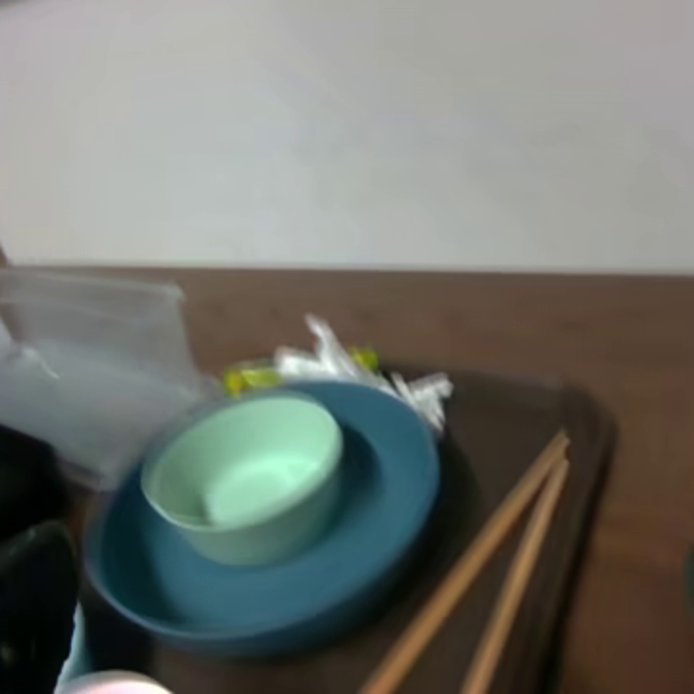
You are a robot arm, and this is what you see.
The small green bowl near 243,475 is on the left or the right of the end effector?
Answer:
Left
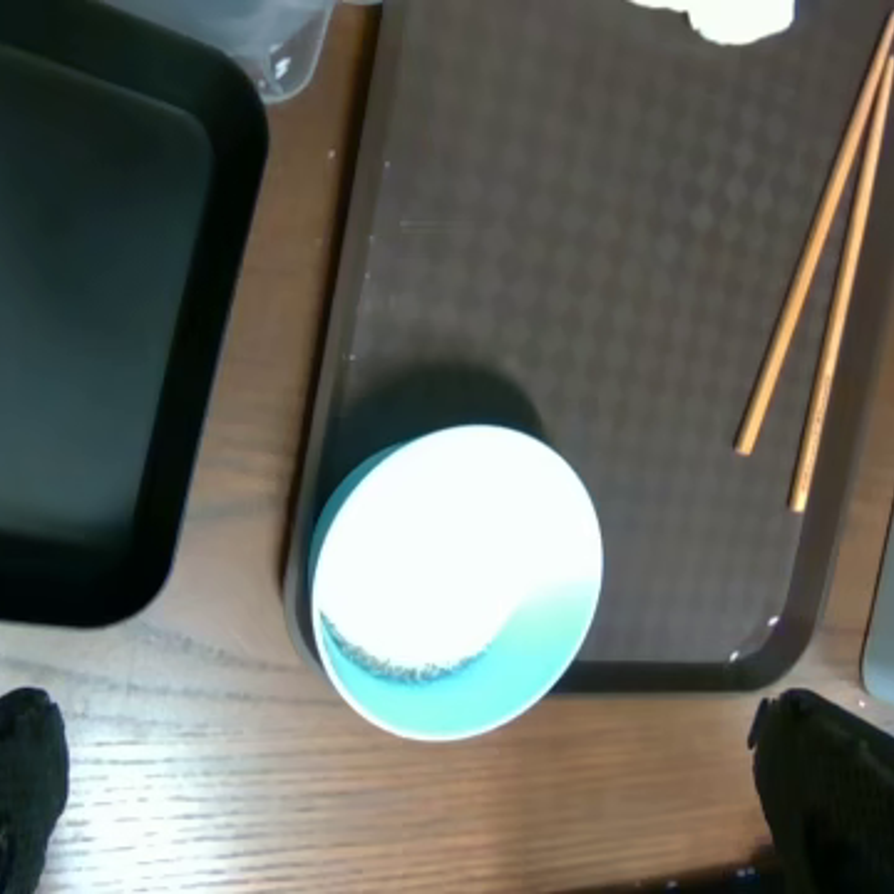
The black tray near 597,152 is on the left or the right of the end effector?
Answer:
Right
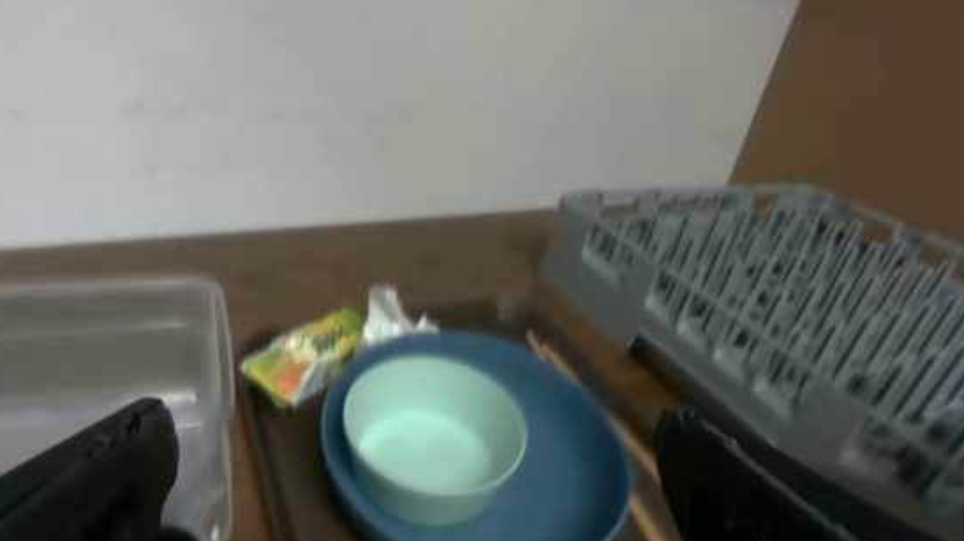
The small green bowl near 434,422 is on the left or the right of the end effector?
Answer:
Right
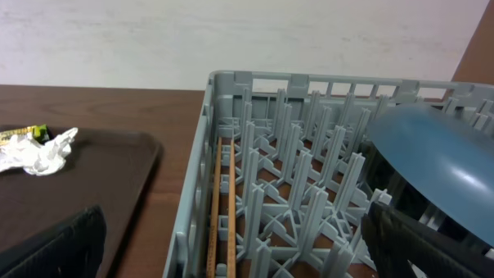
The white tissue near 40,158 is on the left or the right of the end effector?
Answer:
Left
